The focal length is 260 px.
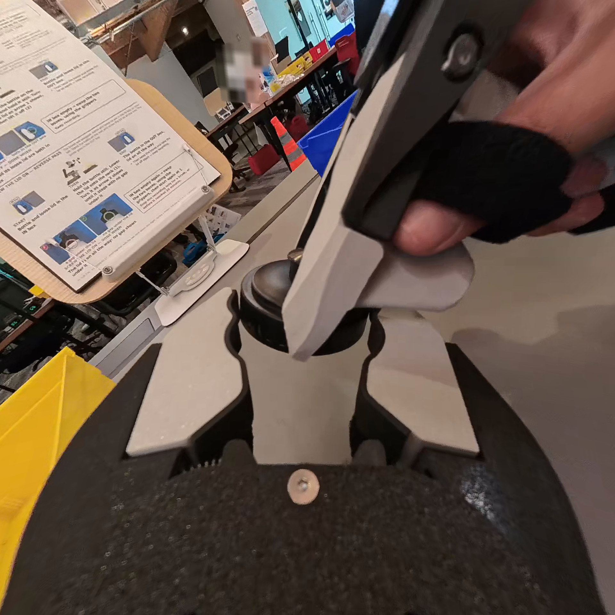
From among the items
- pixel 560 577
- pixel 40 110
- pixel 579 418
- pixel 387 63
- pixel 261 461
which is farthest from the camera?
pixel 40 110

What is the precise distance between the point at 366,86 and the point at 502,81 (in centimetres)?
4.4

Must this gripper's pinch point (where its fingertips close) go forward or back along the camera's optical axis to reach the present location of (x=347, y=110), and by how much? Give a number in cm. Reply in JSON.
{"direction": "forward", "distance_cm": 32.0}

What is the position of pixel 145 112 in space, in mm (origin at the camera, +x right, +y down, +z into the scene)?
(-265, -319, 422)

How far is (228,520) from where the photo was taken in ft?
0.147

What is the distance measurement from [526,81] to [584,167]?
3.2 centimetres

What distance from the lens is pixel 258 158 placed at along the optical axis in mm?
4105

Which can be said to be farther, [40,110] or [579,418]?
[40,110]

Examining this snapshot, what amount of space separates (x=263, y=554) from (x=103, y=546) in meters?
0.026

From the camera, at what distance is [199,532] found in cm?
4.3

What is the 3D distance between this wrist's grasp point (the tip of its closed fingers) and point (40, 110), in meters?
0.539

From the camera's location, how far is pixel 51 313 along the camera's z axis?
1.858 meters

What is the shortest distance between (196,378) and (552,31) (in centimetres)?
13.3

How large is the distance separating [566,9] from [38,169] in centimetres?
56.0

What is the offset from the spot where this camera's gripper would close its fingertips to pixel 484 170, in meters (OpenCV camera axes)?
(0.044, -0.023, -0.082)

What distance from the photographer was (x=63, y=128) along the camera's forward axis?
1.266ft

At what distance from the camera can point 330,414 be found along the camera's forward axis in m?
0.202

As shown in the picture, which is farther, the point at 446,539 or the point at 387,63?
the point at 387,63

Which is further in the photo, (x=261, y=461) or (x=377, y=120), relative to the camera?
(x=261, y=461)

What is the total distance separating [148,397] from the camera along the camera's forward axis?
2.76 inches

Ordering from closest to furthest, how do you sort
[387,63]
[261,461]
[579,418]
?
[387,63], [579,418], [261,461]

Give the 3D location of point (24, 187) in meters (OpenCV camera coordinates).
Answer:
(-0.400, -0.169, 0.364)

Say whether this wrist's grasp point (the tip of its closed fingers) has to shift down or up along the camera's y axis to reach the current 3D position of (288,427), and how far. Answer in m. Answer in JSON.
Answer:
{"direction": "down", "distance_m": 0.109}

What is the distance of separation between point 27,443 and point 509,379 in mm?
516

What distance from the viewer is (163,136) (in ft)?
1.394

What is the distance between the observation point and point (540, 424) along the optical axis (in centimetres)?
13.7

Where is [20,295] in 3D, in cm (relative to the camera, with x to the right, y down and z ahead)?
(-234.5, -10.1, 211.2)
